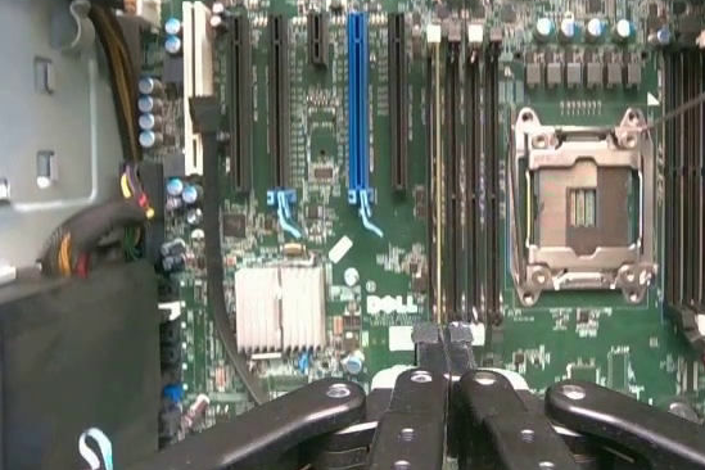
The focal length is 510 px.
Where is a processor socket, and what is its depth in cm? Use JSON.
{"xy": [581, 181], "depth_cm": 26.5}
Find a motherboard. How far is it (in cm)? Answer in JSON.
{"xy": [446, 156], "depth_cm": 26.5}
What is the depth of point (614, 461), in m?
0.093
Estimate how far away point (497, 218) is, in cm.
26.6
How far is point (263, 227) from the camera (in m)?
0.268
